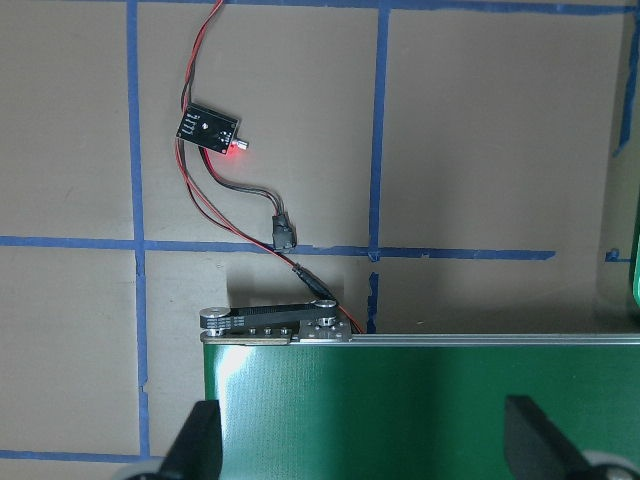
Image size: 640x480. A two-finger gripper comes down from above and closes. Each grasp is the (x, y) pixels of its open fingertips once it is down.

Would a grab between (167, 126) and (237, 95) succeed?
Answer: No

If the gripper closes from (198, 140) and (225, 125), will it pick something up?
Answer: No

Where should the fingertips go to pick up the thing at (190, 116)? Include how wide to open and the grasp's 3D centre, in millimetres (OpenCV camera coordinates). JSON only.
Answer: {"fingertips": [[207, 159], [226, 104]], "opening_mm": 58, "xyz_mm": [-104, -108, 457]}

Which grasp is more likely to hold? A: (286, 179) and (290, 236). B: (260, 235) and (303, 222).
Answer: B

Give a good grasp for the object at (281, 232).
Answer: [[262, 234], [303, 227]]

